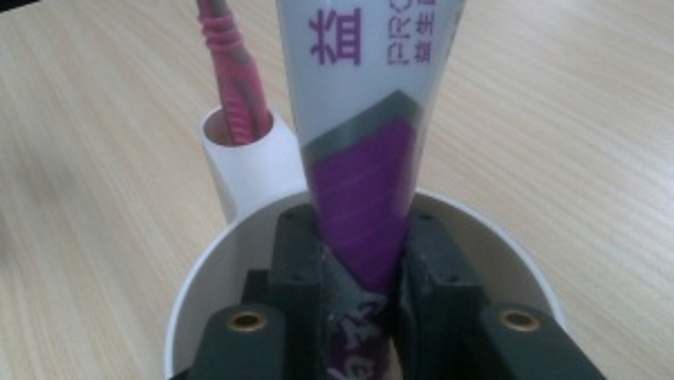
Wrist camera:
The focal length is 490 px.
the cup seen at x=200, y=282 vs the surface at x=227, y=146 closest: cup seen at x=200, y=282
excess range of the surface at x=126, y=146 relative to the surface at x=507, y=222 (m): 0.044
the surface at x=363, y=209 distance to camera (m): 0.070
the surface at x=52, y=318 z distance from camera (m): 0.203
nearest to cam (the surface at x=348, y=43|the surface at x=598, y=179): surface at x=348, y=43
distance the surface at x=507, y=222 to the cup seen at x=200, y=282 (m): 0.186
est. distance the surface at x=126, y=146 to the surface at x=363, y=209 (m): 0.250
